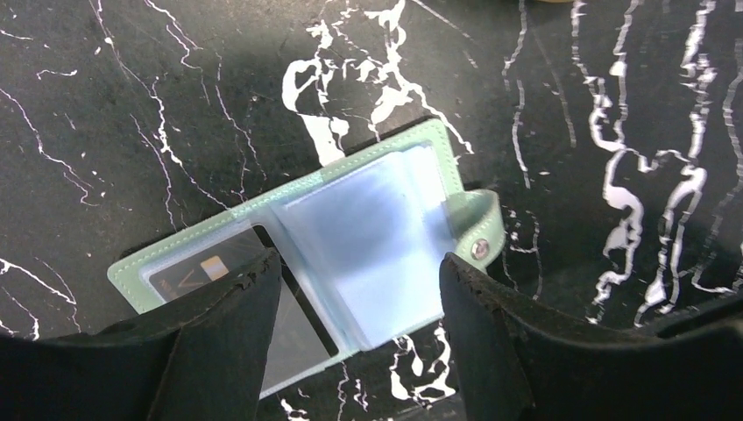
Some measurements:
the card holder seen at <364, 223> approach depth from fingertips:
2.4 centimeters
